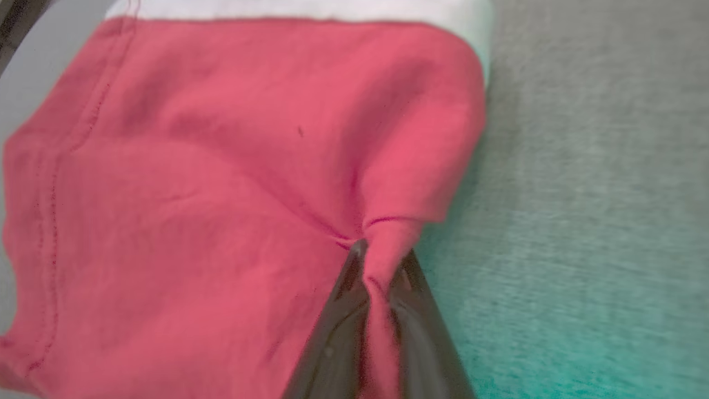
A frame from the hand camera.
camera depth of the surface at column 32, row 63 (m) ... 0.36
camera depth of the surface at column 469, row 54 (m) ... 0.09
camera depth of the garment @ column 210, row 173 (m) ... 0.11
